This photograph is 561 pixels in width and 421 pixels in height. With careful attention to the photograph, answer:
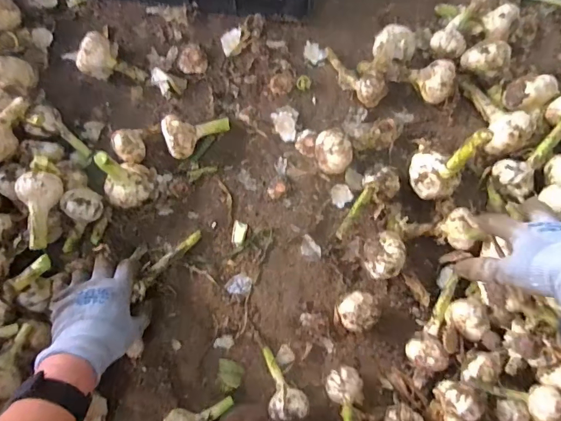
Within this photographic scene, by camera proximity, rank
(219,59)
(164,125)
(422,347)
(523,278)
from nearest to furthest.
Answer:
(523,278)
(422,347)
(164,125)
(219,59)

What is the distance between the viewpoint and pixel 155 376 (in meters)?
0.52

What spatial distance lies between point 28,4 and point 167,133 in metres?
0.33

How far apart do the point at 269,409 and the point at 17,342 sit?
0.977 ft

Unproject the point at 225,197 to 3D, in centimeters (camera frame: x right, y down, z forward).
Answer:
(-7.7, -1.8, 56.6)

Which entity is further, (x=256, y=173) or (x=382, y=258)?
(x=256, y=173)

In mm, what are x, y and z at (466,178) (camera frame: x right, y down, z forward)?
(257, -45, 569)

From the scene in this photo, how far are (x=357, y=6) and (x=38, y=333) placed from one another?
64.2 centimetres

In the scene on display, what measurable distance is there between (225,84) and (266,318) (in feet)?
1.12

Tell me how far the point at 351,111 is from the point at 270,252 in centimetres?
23.8

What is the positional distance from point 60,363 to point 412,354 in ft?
1.27

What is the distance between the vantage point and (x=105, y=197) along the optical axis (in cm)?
54.6

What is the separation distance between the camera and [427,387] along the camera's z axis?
498 millimetres

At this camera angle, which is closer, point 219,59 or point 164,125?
point 164,125

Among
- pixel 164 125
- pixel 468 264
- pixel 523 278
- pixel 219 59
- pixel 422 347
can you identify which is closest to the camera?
pixel 523 278

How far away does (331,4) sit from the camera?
0.65m

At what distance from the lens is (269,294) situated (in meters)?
0.54

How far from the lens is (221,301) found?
53.4 cm

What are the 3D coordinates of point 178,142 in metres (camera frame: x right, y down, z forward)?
(-0.133, -0.089, 0.529)

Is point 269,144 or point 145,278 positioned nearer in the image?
point 145,278

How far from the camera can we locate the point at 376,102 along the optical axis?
57.4 centimetres

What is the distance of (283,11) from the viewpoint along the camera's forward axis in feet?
2.01

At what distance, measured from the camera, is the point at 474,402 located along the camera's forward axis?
445mm
